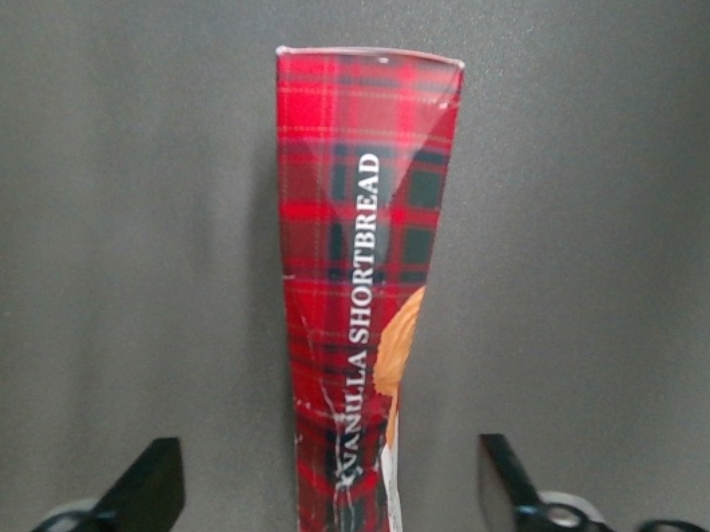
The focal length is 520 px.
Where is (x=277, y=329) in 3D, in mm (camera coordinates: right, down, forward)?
(-33, 27, 221)

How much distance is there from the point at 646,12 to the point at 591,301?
0.122 metres

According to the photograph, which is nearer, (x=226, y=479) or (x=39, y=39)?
(x=39, y=39)

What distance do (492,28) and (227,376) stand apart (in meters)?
0.181

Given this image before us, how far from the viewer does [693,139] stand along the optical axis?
0.723ft

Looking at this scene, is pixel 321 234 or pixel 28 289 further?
pixel 28 289

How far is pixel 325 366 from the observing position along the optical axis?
4.56 inches

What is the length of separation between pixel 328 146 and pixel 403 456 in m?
0.168

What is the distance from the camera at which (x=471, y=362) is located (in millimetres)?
229

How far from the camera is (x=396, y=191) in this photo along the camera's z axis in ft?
0.374

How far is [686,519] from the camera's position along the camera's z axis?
0.247 meters

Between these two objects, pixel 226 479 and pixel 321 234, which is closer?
pixel 321 234

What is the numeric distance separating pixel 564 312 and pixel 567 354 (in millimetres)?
20

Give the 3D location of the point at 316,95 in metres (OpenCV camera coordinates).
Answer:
(-0.008, -0.036, 0.111)

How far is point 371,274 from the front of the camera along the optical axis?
11.4 centimetres

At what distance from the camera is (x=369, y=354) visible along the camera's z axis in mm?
116

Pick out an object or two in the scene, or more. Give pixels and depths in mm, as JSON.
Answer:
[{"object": "box", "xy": [369, 296], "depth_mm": 115}]

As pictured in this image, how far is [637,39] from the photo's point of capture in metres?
0.213
